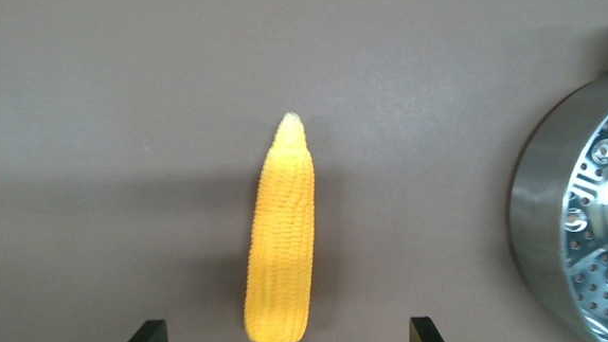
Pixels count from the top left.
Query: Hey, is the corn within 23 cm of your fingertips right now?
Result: yes
